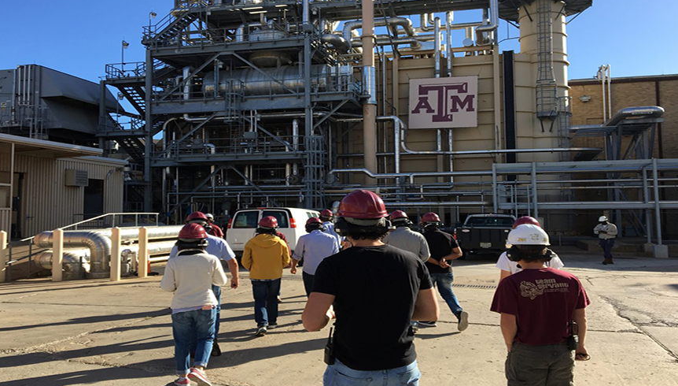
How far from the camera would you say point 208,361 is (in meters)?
5.85

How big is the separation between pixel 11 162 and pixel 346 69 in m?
15.1

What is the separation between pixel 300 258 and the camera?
309 inches

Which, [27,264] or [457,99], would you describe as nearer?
[27,264]

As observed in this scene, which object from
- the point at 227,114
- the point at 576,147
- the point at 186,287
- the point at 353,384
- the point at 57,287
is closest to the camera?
the point at 353,384

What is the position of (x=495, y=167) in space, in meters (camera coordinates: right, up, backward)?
(6.29, 1.03, -21.07)

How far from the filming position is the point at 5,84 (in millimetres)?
29246

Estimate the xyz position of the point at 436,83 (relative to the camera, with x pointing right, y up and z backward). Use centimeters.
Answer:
(528, 588, -2823)

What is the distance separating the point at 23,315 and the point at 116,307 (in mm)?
1421

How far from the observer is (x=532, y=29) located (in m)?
28.4

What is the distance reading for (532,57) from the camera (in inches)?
1114

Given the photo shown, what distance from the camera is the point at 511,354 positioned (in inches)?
138

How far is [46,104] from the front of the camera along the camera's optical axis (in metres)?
28.7

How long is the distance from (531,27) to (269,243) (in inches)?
1018

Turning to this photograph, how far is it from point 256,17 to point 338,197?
1242 cm

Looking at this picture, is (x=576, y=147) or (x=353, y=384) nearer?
(x=353, y=384)

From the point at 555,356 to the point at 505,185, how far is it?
21.1m

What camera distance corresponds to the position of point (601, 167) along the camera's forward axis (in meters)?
20.5

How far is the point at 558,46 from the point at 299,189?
52.1ft

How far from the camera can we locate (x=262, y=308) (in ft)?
23.7

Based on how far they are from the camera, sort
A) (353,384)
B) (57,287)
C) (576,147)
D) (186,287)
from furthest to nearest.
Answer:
(576,147), (57,287), (186,287), (353,384)

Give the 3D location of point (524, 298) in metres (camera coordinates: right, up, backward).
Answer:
(1.20, -0.68, -3.42)

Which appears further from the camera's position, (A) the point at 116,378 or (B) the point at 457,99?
(B) the point at 457,99
